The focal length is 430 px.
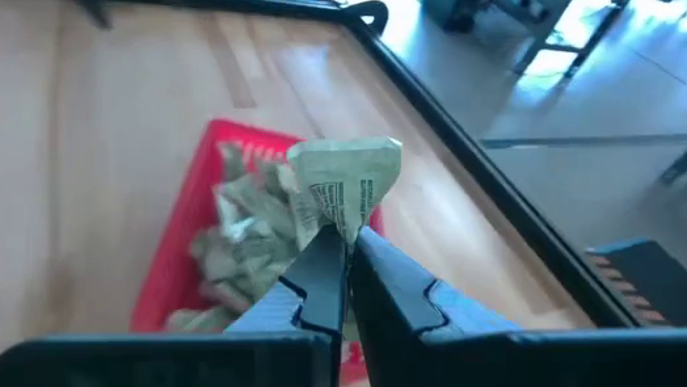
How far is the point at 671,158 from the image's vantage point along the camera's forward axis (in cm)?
277.2

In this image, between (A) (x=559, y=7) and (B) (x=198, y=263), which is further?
(A) (x=559, y=7)

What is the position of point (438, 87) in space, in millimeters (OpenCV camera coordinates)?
(552, -624, 2523)

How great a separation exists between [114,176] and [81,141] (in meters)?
0.04

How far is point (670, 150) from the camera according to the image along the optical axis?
2.85m

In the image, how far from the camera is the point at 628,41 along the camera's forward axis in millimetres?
3888

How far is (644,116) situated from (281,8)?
3.44 meters

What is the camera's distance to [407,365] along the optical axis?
0.07 m

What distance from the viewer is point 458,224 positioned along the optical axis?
1.183 feet

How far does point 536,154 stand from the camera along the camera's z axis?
230.1 centimetres

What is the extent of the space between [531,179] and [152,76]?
2.04 meters

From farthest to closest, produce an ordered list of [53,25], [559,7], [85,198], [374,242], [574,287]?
[559,7], [53,25], [574,287], [85,198], [374,242]

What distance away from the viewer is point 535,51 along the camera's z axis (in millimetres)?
3011

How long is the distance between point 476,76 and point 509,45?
0.70 meters

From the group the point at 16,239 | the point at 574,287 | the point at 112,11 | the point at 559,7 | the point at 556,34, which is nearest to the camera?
the point at 16,239

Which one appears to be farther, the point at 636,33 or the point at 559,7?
the point at 636,33

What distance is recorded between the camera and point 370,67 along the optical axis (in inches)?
20.53

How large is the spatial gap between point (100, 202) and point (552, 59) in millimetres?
3713

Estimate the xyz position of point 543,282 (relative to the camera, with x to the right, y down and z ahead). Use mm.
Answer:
(153, 68, 342)

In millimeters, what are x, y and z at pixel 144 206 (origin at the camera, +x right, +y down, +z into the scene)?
(-131, 9, 273)

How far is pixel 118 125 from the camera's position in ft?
1.04

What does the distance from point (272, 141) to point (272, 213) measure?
5.1 cm

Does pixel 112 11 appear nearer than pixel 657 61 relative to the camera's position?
Yes
